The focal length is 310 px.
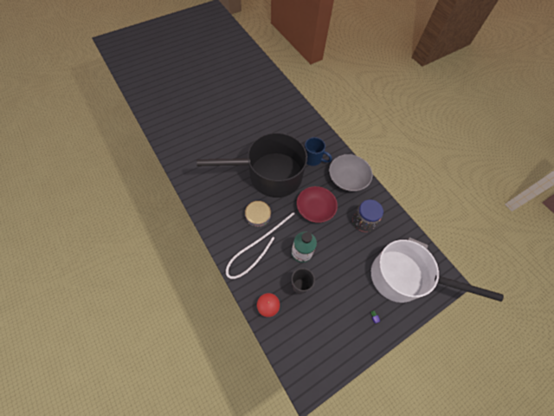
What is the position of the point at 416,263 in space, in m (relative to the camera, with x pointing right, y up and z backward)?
(0.452, -0.178, -1.008)

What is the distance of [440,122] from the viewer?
2.201m

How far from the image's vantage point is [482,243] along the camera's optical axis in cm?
178.7

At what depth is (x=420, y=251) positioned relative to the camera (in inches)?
37.94

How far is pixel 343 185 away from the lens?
1140 millimetres

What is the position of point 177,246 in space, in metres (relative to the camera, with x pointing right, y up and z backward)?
(-0.543, -0.211, -1.712)

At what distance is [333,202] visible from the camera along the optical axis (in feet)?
3.564

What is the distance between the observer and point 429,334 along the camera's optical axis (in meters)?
1.553

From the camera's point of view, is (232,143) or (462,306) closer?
(232,143)

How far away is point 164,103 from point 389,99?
1.668 m

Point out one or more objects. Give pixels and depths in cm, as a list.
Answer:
- mug (316, 147): 119.0 cm
- pot (414, 274): 99.7 cm
- bottle (304, 247): 91.2 cm
- cup (302, 280): 97.4 cm

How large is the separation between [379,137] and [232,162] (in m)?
1.420

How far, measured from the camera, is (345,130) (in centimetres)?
213.6

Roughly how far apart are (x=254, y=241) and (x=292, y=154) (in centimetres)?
36.3

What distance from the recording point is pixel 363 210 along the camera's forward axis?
99.4 centimetres

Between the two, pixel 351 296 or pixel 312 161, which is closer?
pixel 351 296

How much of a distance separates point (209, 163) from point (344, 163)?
49.9cm
